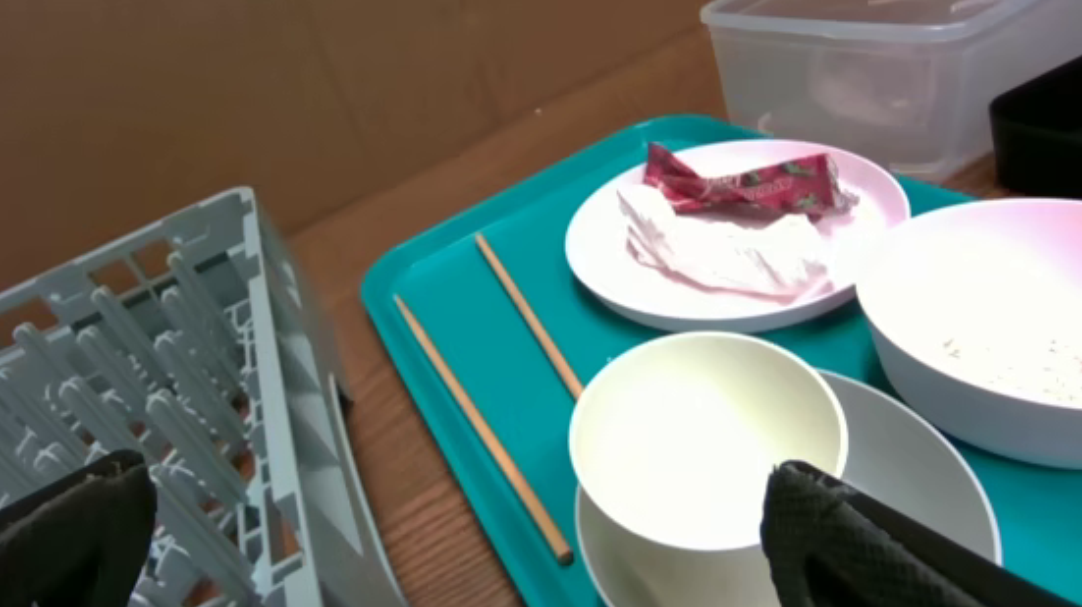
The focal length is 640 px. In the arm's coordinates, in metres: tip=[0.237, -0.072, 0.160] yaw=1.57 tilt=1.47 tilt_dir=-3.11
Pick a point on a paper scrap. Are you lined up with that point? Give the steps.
Paper scrap: pixel (725, 258)
Going straight down, the gripper lands: below the picture
Error right in the picture ~ 0.108 m
Error up in the picture ~ 0.241 m
Picture right, in the arm's axes = (cos(yaw), sin(yaw)) = (cos(1.57), sin(1.57)) = (0.001, 1.000)
Picture up, in the arm's axes = (-sin(yaw), cos(yaw)) = (-1.000, 0.001)
Move = error right * picture right + error up * picture up = 0.108 * (0.001, 1.000) + 0.241 * (-1.000, 0.001) = (-0.241, 0.108) m
Target = tip + move = (0.237, -0.072) + (-0.241, 0.108) = (-0.004, 0.036) m
Length of the move = sqrt((-0.241)**2 + 0.108**2) = 0.264 m
Lined up (within 0.02 m)? 0.264 >= 0.02, so no
